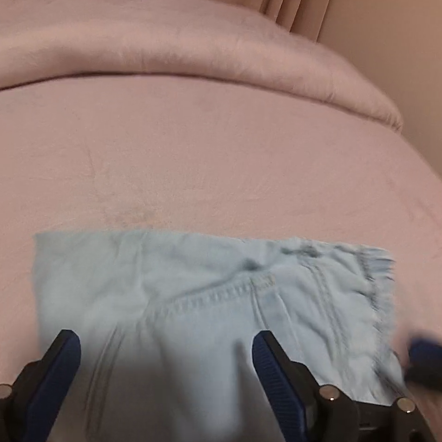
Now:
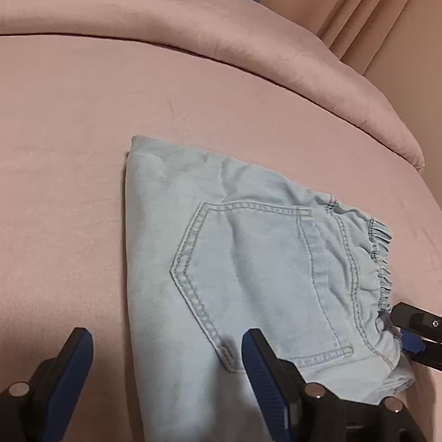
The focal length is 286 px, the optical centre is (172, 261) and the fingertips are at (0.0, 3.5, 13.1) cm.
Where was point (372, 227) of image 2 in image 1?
[366, 258]
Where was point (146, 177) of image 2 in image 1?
[45, 300]
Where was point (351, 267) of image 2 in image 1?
[337, 336]
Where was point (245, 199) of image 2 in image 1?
[173, 301]
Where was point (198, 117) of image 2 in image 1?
[127, 163]
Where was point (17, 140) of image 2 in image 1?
out of view
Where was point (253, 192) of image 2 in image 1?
[184, 287]
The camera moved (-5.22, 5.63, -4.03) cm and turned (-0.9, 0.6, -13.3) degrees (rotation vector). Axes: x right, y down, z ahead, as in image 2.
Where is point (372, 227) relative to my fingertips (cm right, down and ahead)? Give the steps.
Match in image 1: (366, 258)
Lens distortion: too large to triangulate
Estimated depth ≈ 20.1 cm
Right of the camera ≈ 17.2 cm
Down from the camera ≈ -2.9 cm
From the fingertips = (right, down, depth) − fingertips = (17.2, -2.9, 20.1) − (0.0, 3.5, 13.1) = (17.2, -6.4, 7.0) cm
If I closed now, would that point be between the fingertips? no
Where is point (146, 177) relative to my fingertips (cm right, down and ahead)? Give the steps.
Match in image 1: (45, 300)
Lens distortion: large, but it has little effect on this depth
Without the rotation = (45, 300) rotated by (0.9, -0.6, 13.3) degrees = (36, 265)
Parallax in x = 36 − 146 = -110 px
Pixels from centre = 36 − 172 = -136 px
Depth = (focal length × move right − pixels from centre × move ahead) ÷ parallax = (286 × (-5.22) − (-136) × (-4.03)) ÷ (-110) = (-1492.92 − 548.08) ÷ (-110) = -2041 ÷ (-110) = 18.6 cm
Right of the camera ≈ -1.8 cm
Down from the camera ≈ -5.6 cm
From the fingertips = (right, down, depth) − fingertips = (-1.8, -5.6, 18.6) − (0.0, 3.5, 13.1) = (-1.8, -9.1, 5.5) cm
If I closed now, would that point be between the fingertips? no
